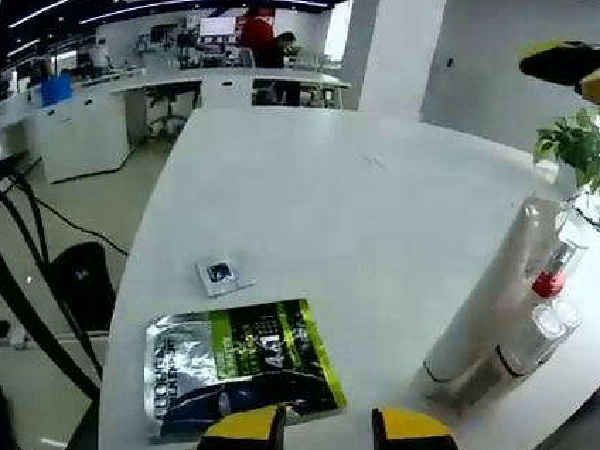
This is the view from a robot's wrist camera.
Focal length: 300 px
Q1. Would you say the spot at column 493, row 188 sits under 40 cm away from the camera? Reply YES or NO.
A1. NO

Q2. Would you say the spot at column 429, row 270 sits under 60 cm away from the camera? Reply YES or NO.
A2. YES

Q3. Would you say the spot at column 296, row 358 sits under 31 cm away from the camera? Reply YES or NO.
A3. YES

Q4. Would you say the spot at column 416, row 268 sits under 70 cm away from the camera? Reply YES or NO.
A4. YES

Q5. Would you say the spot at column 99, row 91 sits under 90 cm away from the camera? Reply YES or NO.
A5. NO

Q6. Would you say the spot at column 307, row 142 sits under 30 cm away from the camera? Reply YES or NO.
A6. NO

